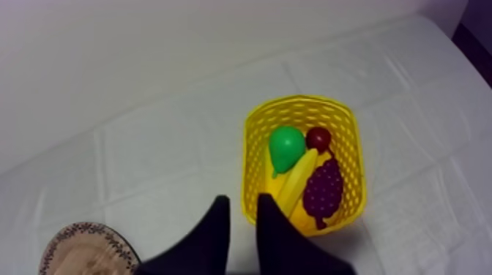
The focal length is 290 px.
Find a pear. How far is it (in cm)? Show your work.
Pixel: (285, 146)
Edges: (287, 126), (287, 171)
Size in pixels = 171 - 126 = 45 px
Actual size ≈ 7.7 cm
Depth = focal length × actual size / size in pixels = 290 × 7.7 / 45 = 49.6 cm
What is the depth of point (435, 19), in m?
0.672
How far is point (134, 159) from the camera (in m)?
0.554
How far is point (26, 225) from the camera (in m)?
0.516
